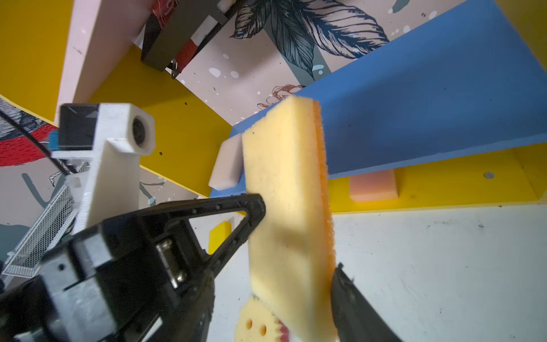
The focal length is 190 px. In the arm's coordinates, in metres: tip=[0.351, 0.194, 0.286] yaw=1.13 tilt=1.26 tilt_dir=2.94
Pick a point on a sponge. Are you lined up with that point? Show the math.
Sponge: pixel (291, 241)
Where the gripper would land if it went straight down: (290, 284)
Offset right in the image ≈ 0.008 m
Offset up in the image ≈ 0.017 m
Image right, in the arm's axes = (cos(yaw), sin(yaw)) = (cos(1.13), sin(1.13)) = (0.427, 0.904)
Image up, in the arm's axes = (-sin(yaw), cos(yaw)) = (-0.904, 0.427)
Move = offset right · image right + offset up · image up = 0.008 · (0.427, 0.904) + 0.017 · (-0.904, 0.427) = (-0.012, 0.014) m
Goal = tip + move = (0.351, 0.194) + (-0.012, 0.014) = (0.339, 0.208) m
Distance to move = √((-0.012)² + 0.014²) = 0.018 m
Lined up (within 0.02 m)? 0.018 < 0.02, so yes
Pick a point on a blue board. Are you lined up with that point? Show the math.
Blue board: pixel (445, 95)
Where the gripper would land if it went straight down: (290, 284)
Offset right in the image ≈ 0.149 m
Offset up in the image ≈ 0.165 m
Image right, in the arm's axes = (cos(yaw), sin(yaw)) = (cos(1.13), sin(1.13)) = (0.427, 0.904)
Image up, in the arm's axes = (-sin(yaw), cos(yaw)) = (-0.904, 0.427)
Move = offset right · image right + offset up · image up = 0.149 · (0.427, 0.904) + 0.165 · (-0.904, 0.427) = (-0.086, 0.205) m
Goal = tip + move = (0.351, 0.194) + (-0.086, 0.205) = (0.265, 0.399) m
Distance to move = √((-0.086)² + 0.205²) = 0.222 m
Lined up (within 0.02 m)? 0.222 ≥ 0.02, so no
